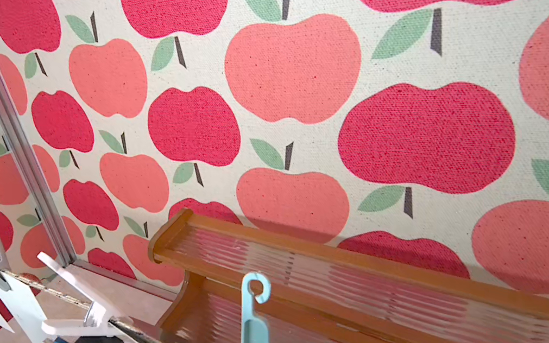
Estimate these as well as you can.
Please report the distance between the lens and the wooden shelf rack @ [390, 300]. Reply in plain English.

I'd say 0.435 metres.

Please report the distance between the lens and the point at [176, 50]. Reply in plain English.

I'd say 0.590 metres.

Please report the distance between the lens and the point at [253, 114]. Reply in plain English.

I'd say 0.595 metres.

Please report the distance between the lens and the point at [317, 165]. Reply in plain English.

I'd say 0.596 metres.

